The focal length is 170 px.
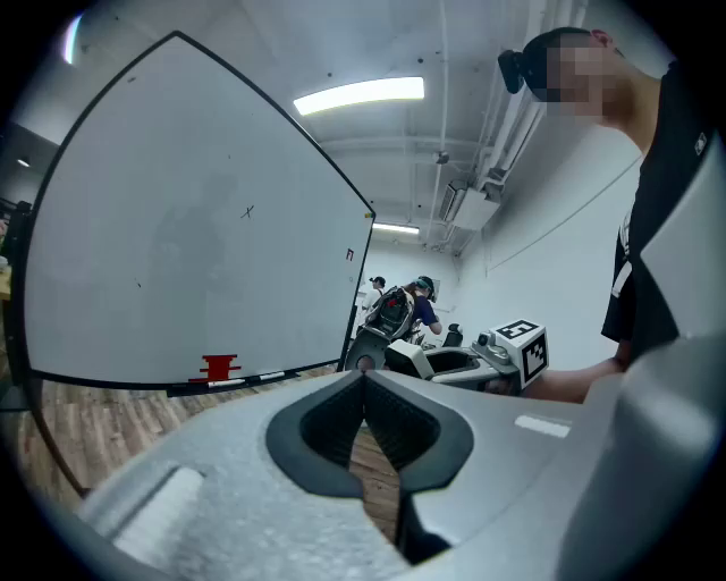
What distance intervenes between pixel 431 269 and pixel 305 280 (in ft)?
14.605

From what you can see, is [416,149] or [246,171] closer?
[246,171]

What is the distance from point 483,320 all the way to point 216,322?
342.6 cm

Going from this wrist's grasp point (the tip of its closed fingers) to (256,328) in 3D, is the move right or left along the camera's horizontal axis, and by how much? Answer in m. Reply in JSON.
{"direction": "left", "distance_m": 0.390}

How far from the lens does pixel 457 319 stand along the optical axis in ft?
12.833

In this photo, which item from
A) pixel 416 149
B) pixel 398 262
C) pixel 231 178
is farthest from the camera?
pixel 398 262

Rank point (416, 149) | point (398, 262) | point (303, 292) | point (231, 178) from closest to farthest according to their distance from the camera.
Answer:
1. point (231, 178)
2. point (303, 292)
3. point (416, 149)
4. point (398, 262)

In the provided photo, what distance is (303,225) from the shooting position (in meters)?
0.657

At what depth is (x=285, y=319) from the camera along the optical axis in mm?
652

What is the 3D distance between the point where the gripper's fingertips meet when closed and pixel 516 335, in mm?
236

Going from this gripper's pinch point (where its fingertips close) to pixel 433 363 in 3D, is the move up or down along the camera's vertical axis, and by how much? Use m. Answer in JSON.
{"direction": "down", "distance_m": 0.070}

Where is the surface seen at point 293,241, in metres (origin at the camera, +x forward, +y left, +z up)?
(0.628, 0.276, 0.188)

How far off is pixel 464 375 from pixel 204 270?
2.049 ft

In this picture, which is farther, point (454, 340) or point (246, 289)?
point (454, 340)

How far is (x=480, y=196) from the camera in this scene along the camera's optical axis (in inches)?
82.00

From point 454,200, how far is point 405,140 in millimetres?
1213

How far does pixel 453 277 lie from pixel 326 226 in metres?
4.568

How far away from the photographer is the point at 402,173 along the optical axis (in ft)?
8.772

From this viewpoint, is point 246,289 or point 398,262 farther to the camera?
point 398,262

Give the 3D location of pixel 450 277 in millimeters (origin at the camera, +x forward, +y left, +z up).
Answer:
(4478, -2432, 326)

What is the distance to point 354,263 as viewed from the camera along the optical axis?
1.013 metres

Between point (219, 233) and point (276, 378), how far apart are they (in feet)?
1.898

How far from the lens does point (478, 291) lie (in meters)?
3.095

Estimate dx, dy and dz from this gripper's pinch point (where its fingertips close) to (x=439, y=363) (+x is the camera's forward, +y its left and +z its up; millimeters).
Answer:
(146, -117, -70)

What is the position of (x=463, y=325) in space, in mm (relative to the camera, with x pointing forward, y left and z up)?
(3480, -2227, -809)

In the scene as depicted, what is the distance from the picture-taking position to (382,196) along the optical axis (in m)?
3.484

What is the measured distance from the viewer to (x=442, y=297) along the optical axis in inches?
173.83
